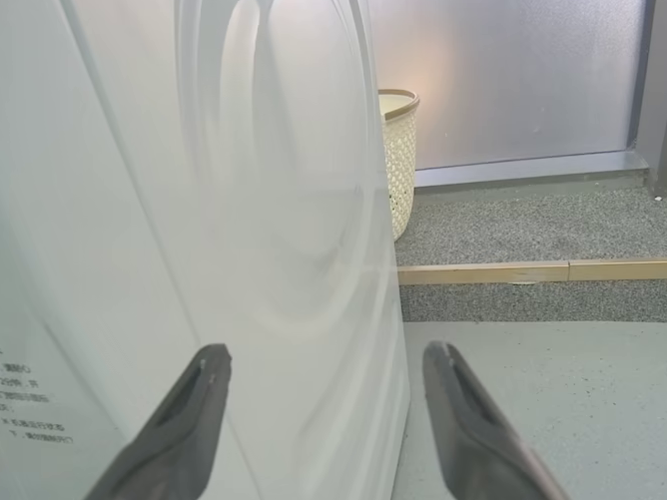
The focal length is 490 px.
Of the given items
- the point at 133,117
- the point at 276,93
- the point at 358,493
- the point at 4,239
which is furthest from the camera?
the point at 358,493

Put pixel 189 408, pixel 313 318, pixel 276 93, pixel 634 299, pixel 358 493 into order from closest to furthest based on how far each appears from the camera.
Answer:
pixel 189 408 → pixel 276 93 → pixel 313 318 → pixel 358 493 → pixel 634 299

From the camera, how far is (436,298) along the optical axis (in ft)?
2.829

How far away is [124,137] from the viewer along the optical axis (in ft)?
0.515

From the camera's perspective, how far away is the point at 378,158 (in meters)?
0.510

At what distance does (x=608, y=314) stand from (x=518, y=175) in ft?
1.131

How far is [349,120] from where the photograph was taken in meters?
0.404

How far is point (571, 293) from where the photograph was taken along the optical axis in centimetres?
80.3

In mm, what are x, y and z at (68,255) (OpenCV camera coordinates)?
(-74, 2, 137)

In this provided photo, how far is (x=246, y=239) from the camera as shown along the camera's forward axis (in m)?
0.235

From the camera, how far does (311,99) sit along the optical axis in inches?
12.60

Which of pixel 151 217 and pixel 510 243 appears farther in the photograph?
pixel 510 243

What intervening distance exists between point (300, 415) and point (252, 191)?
14.4cm

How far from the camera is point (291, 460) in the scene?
28.4cm

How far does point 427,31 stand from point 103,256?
97.8 cm

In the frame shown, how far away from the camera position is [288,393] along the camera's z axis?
28.3 centimetres

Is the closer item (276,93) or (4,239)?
(4,239)

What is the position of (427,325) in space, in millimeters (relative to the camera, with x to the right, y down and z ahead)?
(168, 136, 880)

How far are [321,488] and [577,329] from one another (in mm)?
626

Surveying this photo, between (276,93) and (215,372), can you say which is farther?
(276,93)

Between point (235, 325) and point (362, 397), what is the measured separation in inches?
10.09

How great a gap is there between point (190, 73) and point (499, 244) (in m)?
0.762

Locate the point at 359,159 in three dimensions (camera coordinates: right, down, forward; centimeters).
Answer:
(2.3, -7.9, 43.7)
